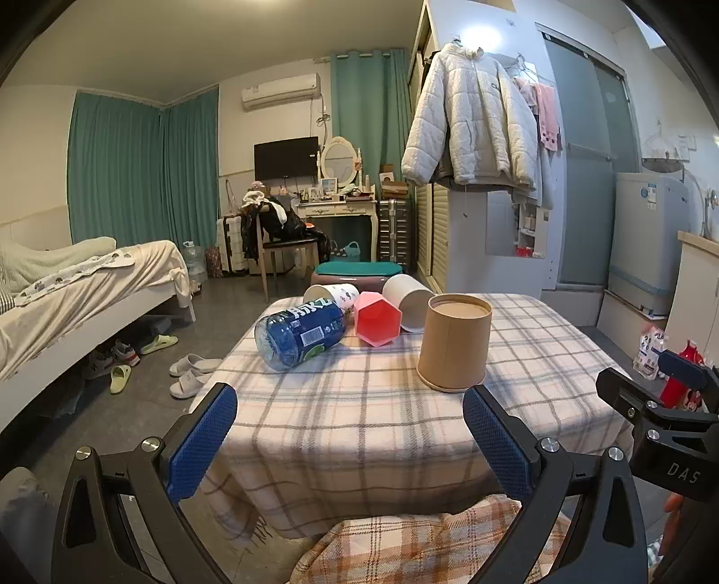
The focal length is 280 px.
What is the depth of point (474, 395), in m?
0.095
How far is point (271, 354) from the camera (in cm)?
32.7
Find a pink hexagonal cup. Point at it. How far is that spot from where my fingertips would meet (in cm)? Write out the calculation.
Where the fingertips would meet: pixel (349, 379), depth ≈ 13.1 cm
Pink hexagonal cup: pixel (377, 319), depth ≈ 37.5 cm
Ahead = object depth − fingertip depth = 37.5 − 13.1 = 24.4 cm
Right of the fingertips ≈ 3.9 cm
Down from the fingertips ≈ -1.9 cm
Distance = √(ahead² + right² + down²) = √(24.4² + 3.9² + (-1.9)²) = 24.8 cm
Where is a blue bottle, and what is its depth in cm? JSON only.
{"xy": [301, 335], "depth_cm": 32.5}
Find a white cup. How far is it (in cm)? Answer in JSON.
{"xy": [406, 303], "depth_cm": 40.3}
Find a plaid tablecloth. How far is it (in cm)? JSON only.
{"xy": [369, 404], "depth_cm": 27.5}
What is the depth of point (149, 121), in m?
2.251
